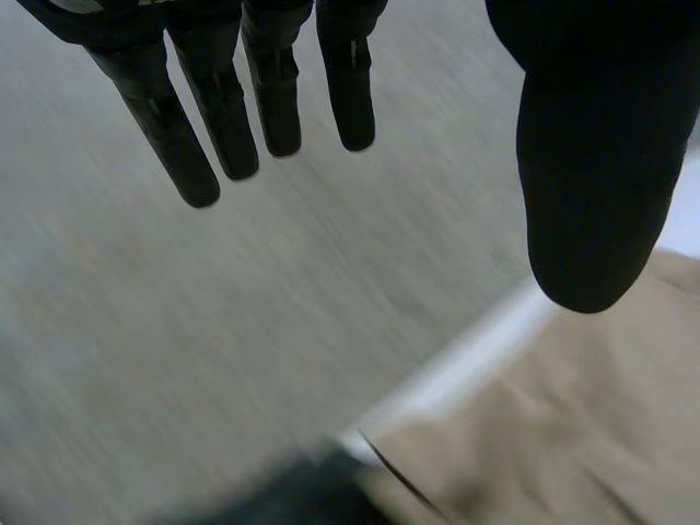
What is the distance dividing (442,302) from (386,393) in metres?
0.171

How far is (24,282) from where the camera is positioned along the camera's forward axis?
0.561 meters

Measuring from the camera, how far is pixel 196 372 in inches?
23.93

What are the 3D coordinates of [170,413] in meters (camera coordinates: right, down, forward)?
(-0.253, 0.207, 0.597)

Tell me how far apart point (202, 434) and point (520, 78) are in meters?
0.781

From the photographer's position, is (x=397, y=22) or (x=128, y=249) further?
(x=397, y=22)

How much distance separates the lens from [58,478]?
562 mm

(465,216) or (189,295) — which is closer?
(189,295)

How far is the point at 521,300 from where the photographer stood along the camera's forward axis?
68.0 cm

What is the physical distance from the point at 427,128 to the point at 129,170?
45.8 cm

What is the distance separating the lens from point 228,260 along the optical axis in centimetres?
62.4

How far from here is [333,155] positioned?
0.668 meters

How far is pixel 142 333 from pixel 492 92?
2.231 feet

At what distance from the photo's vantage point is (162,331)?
1.965 ft

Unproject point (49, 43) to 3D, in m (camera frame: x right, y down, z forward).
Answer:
(-0.409, -0.303, 0.579)

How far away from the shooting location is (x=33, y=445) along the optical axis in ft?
1.826

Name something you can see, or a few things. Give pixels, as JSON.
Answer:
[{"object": "tan cloth", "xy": [569, 439]}]

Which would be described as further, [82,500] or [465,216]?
[465,216]
